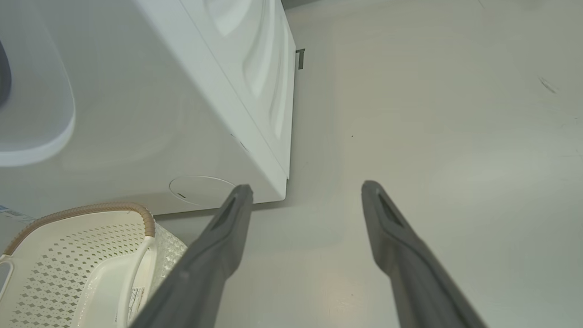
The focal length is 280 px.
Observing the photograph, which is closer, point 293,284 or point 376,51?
point 293,284

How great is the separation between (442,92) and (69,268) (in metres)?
0.72

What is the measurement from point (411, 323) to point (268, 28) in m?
0.49

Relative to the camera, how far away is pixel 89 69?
0.24m

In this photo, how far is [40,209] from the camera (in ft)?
1.67

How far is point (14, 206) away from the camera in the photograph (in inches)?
19.82

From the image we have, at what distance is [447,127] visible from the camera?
445mm

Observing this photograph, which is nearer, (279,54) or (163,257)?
(163,257)

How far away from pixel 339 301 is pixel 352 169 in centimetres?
19.9

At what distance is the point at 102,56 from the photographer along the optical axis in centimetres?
22.4

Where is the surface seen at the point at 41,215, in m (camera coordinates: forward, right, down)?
(0.532, -0.467, 0.096)

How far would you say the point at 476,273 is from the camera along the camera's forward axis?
330 mm

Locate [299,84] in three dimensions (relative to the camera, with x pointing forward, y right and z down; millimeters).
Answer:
(604, 18, -174)

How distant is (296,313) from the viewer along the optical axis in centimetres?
37.8

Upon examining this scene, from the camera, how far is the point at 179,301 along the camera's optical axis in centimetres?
6.3

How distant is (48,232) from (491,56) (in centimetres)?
81.5

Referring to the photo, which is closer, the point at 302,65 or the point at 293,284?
the point at 293,284

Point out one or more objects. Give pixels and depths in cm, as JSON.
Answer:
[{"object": "white washing machine", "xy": [163, 94], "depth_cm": 25.8}]
